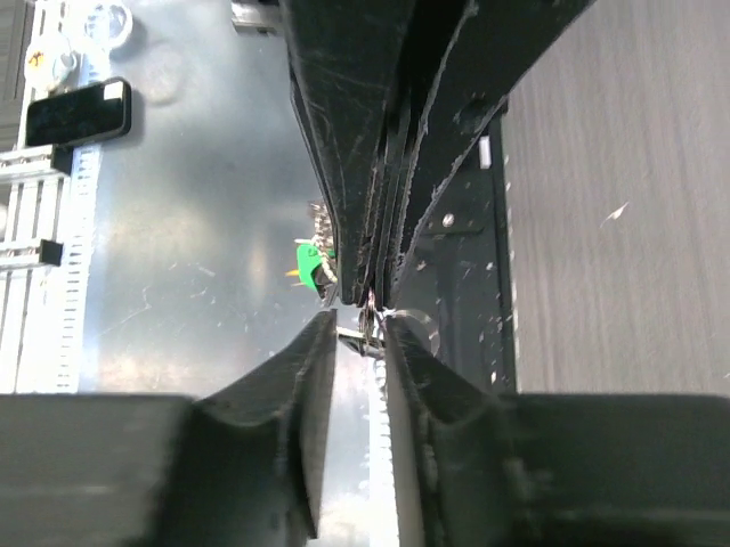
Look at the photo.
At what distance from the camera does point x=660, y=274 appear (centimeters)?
I'd say 40.2cm.
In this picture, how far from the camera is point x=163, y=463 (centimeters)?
3.7cm, roughly.
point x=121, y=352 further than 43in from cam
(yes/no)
No
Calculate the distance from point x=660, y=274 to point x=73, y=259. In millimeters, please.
approx 627mm
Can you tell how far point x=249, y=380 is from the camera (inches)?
Close to 3.5in.
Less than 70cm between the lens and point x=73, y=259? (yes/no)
Yes
